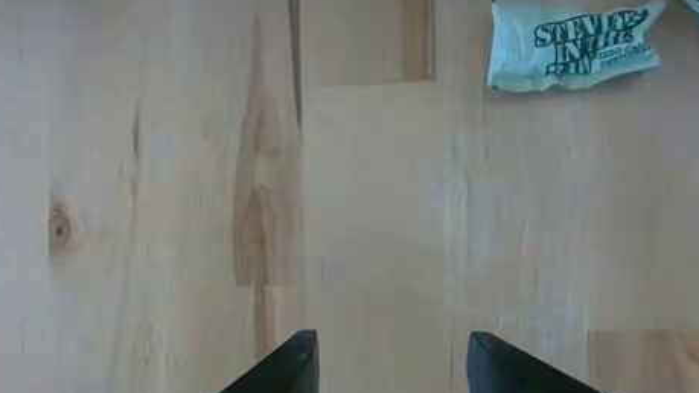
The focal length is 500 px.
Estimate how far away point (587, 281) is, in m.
0.150
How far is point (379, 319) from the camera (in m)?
0.156
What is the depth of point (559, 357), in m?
0.151
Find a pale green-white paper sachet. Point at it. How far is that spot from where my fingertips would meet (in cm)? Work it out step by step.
Where the fingertips would meet: pixel (395, 353), depth: about 11.0 cm
Pale green-white paper sachet: pixel (567, 47), depth: about 14.2 cm
Ahead = object depth - fingertip depth = 14.2 - 11.0 = 3.2 cm
Right of the fingertips: about 5.3 cm
Down from the fingertips: about -8.3 cm
Total distance = sqrt(ahead^2 + right^2 + down^2) = sqrt(3.2^2 + 5.3^2 + (-8.3)^2) = 10.4 cm
